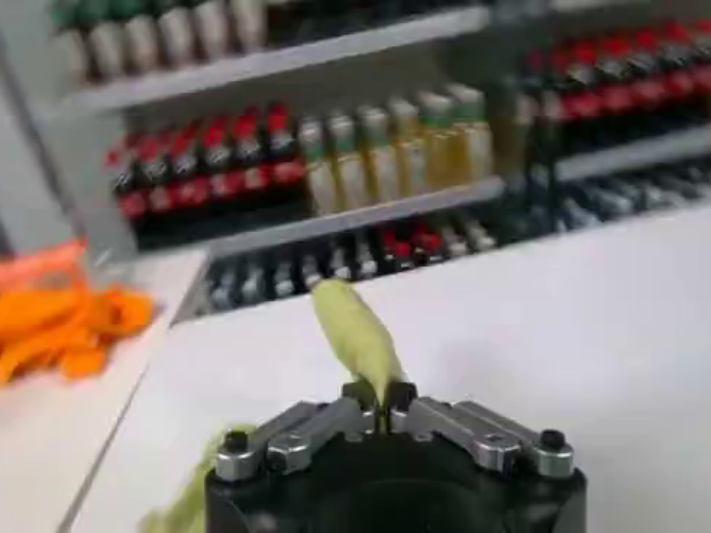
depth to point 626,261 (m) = 0.535
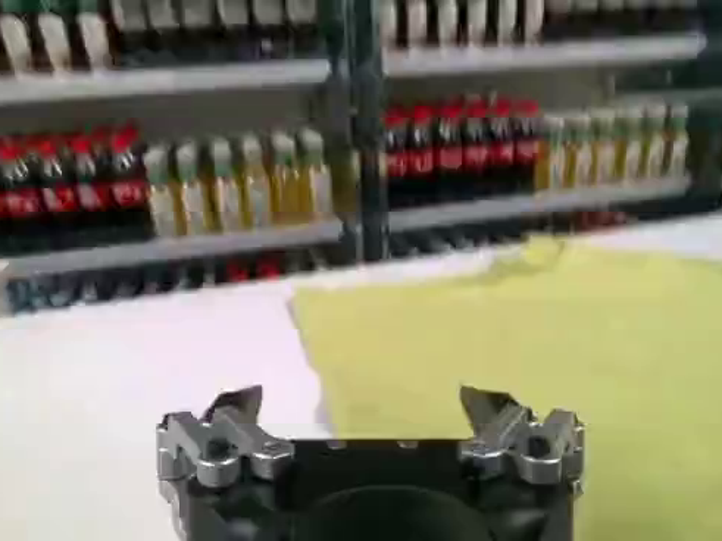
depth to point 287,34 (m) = 1.089
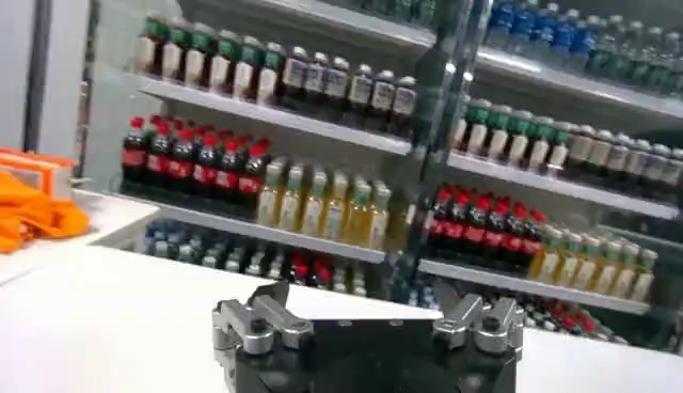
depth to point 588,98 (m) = 1.275
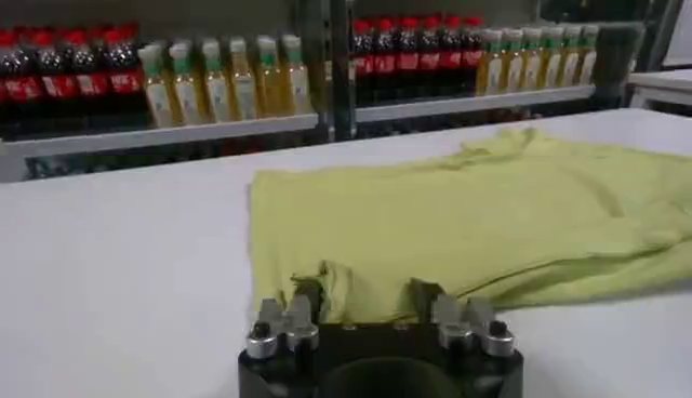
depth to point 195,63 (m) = 0.938
